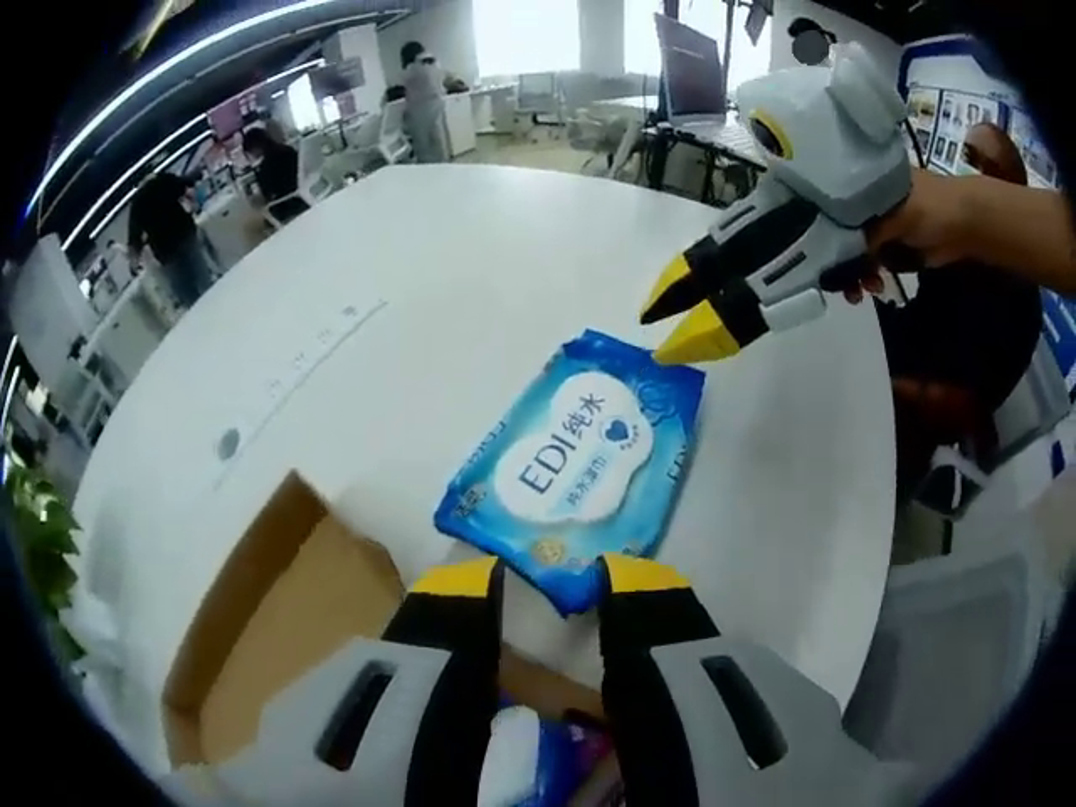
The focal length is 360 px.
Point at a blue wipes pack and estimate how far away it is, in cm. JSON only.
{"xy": [574, 479], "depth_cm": 19.7}
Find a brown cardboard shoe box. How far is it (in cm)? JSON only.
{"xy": [305, 584], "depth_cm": 17.7}
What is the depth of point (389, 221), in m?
0.513
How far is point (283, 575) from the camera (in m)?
0.176
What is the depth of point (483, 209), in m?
0.497
